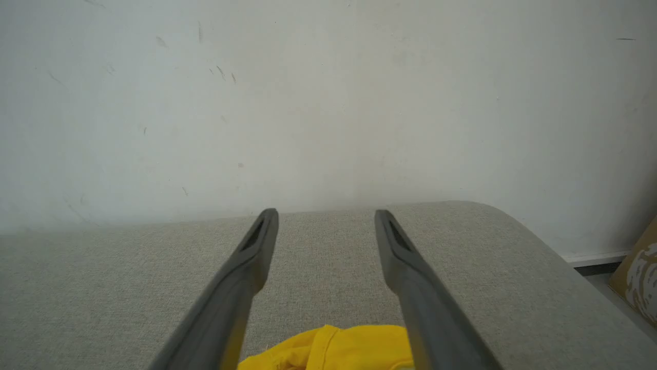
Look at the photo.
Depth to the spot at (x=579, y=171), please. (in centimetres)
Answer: 48.5 centimetres
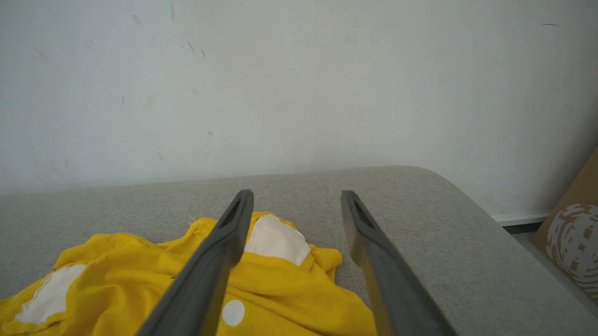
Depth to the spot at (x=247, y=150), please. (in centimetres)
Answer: 50.8 centimetres
